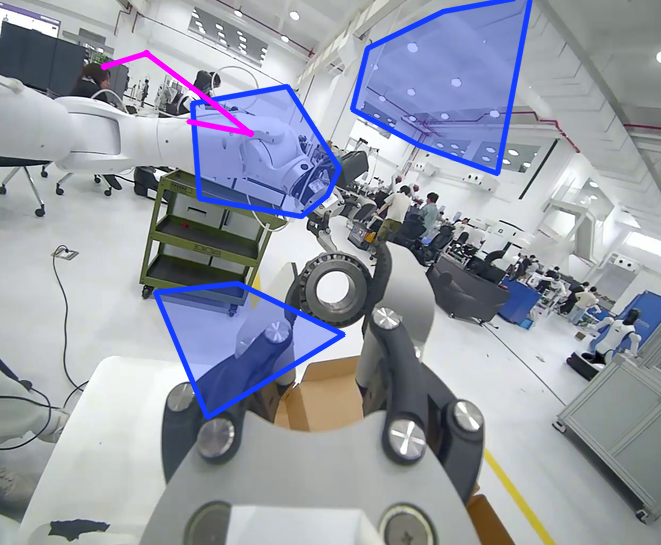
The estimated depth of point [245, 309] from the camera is 1.77 m.
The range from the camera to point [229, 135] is 0.40 m.
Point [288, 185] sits 0.44 m from the camera.
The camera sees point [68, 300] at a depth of 1.22 m.
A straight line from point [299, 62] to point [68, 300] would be 6.90 m long.
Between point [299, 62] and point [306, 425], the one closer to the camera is point [306, 425].
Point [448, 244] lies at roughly 3.67 m from the camera.
